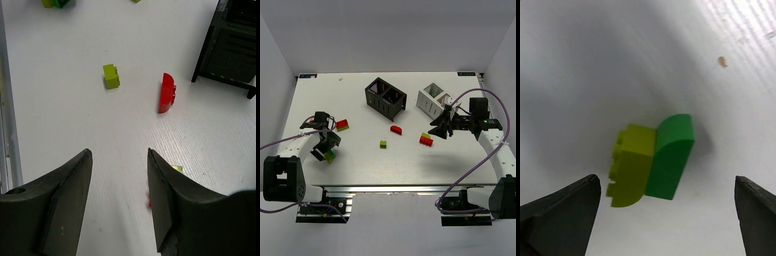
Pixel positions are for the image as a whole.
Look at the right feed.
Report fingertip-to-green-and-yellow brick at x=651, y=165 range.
0.013 metres

